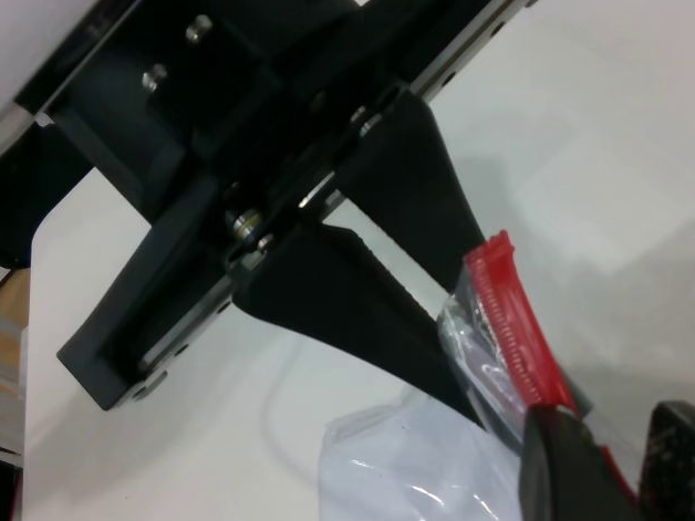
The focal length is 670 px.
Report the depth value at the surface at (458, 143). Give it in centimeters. About 35.7 centimeters
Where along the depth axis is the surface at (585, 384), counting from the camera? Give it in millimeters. About 248 millimeters
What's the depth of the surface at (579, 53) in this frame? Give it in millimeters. About 336 millimeters
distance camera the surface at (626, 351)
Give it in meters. About 0.245 meters
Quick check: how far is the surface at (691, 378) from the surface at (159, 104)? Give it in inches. About 7.6 inches
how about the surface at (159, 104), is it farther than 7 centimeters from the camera Yes
